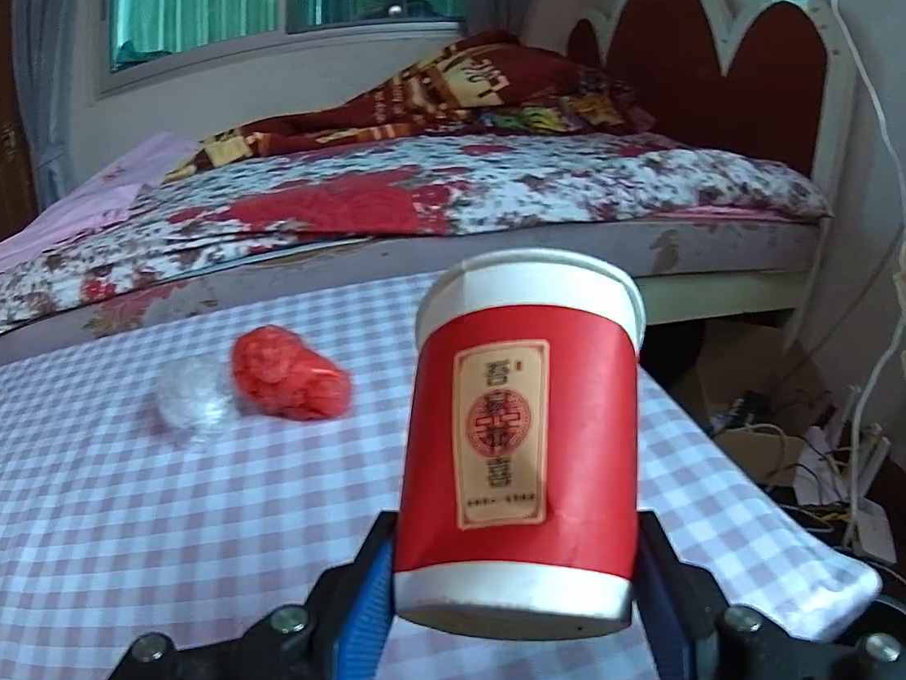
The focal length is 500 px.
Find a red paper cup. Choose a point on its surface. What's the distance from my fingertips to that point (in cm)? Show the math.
Where the fingertips would meet: at (512, 528), depth: about 13.1 cm
Red paper cup: at (518, 516), depth: about 8.9 cm
Forward = object depth - fingertip depth = 8.9 - 13.1 = -4.2 cm
Right of the fingertips: about 0.1 cm
Down from the fingertips: about -1.3 cm
Distance = sqrt(forward^2 + right^2 + down^2) = sqrt((-4.2)^2 + 0.1^2 + (-1.3)^2) = 4.4 cm
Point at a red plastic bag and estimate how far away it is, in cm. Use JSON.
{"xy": [277, 373], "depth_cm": 32.9}
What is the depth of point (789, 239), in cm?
85.3
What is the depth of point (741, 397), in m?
1.05
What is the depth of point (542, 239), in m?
0.69
